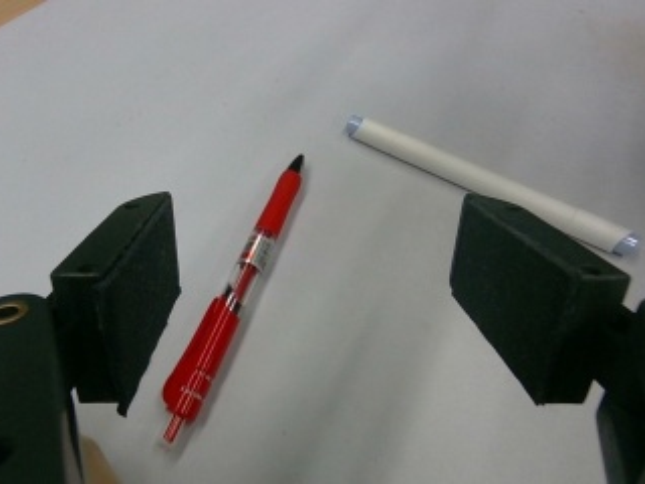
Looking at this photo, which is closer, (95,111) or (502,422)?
(502,422)

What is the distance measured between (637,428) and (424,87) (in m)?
0.238

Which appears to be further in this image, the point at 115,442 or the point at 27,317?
the point at 115,442

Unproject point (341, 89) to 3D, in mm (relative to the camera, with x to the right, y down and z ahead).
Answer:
(11, -93, 271)

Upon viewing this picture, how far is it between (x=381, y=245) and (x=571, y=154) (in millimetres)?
123

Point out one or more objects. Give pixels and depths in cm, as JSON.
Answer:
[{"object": "red pen", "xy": [244, 279], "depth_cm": 18.2}, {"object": "white capped marker", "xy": [486, 180], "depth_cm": 21.8}]

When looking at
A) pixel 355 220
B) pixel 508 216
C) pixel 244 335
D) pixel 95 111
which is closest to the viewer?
pixel 508 216

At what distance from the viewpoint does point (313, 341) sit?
17.7cm

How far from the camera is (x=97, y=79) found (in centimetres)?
26.8

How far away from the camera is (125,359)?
76 millimetres

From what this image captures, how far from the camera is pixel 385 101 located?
0.870 feet

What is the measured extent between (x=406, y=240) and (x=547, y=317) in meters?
0.126

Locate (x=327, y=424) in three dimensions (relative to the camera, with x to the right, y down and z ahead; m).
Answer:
(0.002, 0.066, 0.160)

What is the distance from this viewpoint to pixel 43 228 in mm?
201

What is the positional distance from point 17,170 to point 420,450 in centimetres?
23.8

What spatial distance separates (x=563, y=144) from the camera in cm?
25.0

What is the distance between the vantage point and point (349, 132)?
0.242 metres

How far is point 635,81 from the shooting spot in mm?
283
